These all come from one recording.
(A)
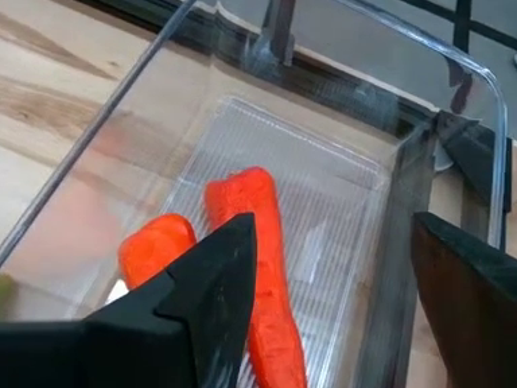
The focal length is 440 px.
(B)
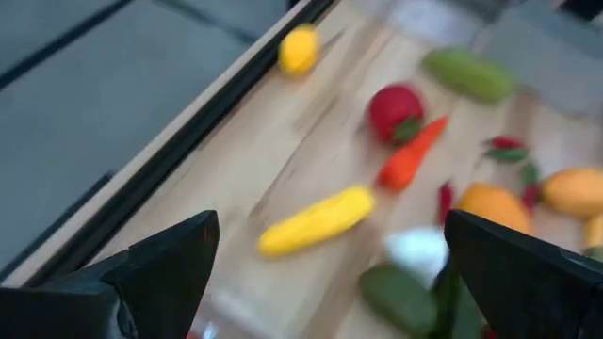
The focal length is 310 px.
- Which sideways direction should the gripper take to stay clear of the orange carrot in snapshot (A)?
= right
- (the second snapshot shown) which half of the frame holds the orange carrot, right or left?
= right
